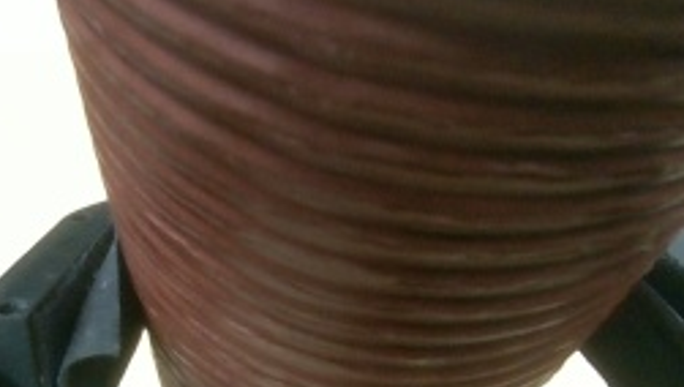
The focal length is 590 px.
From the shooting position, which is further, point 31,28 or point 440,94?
point 31,28

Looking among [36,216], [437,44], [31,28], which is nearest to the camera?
[437,44]

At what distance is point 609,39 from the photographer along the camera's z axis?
0.118ft

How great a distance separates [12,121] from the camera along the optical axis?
27.2cm

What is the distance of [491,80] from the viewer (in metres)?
0.04

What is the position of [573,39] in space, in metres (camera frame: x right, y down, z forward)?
(0.014, -0.009, 0.036)

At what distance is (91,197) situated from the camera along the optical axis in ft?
0.78

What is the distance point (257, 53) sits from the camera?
3.8cm

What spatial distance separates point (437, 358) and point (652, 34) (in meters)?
0.04

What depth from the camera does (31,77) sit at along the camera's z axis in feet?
1.00

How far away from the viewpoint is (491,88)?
3.8cm

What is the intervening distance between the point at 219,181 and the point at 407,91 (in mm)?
18

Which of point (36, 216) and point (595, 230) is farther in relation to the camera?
point (36, 216)

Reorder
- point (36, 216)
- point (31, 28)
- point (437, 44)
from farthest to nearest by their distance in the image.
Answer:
point (31, 28), point (36, 216), point (437, 44)

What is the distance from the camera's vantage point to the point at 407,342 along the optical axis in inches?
2.27

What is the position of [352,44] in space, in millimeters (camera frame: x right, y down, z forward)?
(1, -9, 36)

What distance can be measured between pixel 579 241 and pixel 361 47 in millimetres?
27

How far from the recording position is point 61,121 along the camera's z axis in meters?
0.28

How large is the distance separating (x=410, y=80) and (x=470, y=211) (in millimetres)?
13

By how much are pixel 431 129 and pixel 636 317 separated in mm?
52

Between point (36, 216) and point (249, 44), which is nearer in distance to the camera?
point (249, 44)

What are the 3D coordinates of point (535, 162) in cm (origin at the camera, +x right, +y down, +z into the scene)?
(1.3, -0.2, 4.2)
